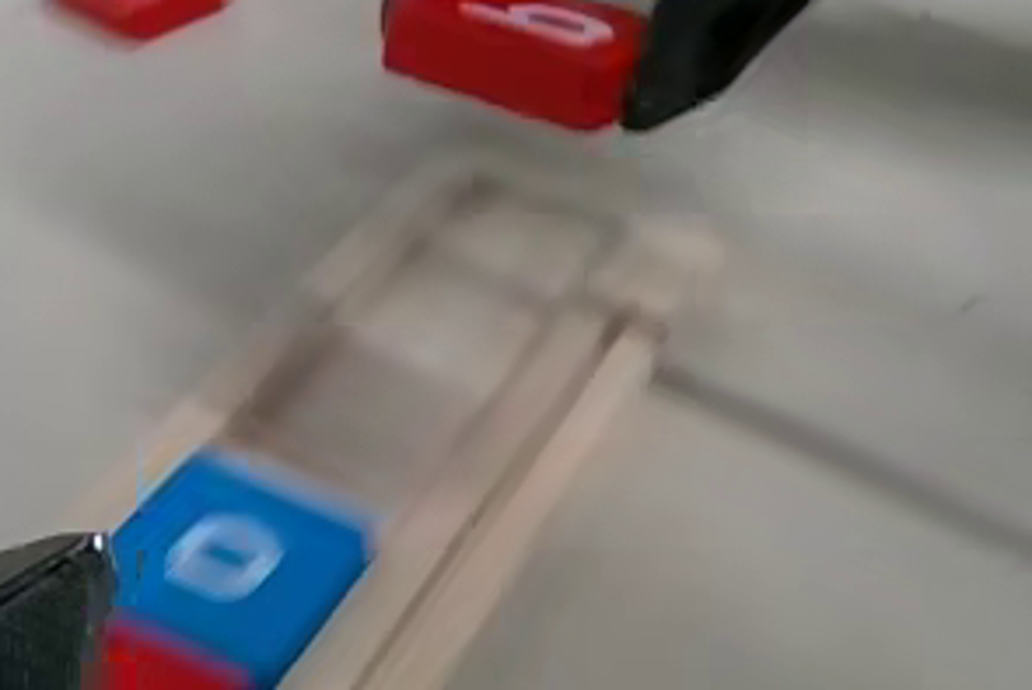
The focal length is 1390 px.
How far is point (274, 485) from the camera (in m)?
0.199
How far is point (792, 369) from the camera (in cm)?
23.8
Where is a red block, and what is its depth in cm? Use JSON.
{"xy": [509, 40], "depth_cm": 16.8}
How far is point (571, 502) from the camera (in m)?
0.210
